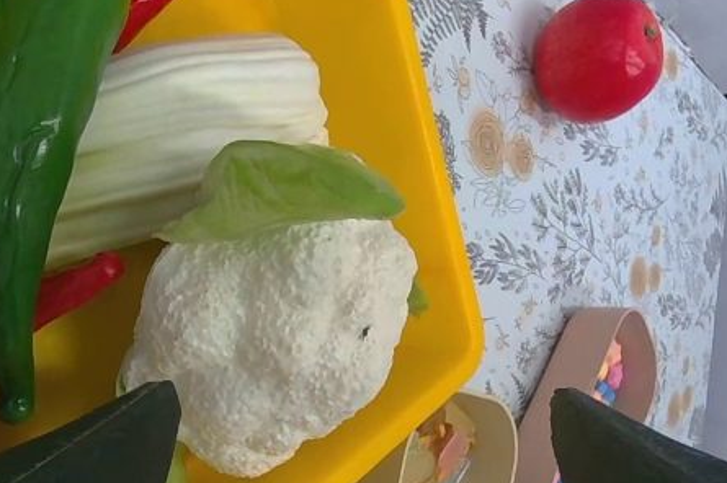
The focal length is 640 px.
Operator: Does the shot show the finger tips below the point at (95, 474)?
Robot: no
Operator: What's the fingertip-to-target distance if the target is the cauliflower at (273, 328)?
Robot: 44 millimetres
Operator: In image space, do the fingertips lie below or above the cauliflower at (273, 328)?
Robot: below
